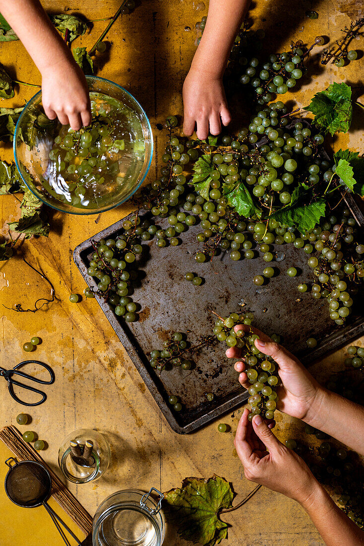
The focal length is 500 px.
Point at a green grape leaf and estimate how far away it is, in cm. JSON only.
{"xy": [301, 215], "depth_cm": 77.4}
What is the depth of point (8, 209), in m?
0.86
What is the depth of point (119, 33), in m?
0.84
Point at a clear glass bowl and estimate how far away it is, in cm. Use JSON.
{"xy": [43, 149], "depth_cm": 73.0}
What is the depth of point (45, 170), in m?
0.74
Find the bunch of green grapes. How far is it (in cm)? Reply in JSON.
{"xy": [253, 364], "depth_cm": 73.7}
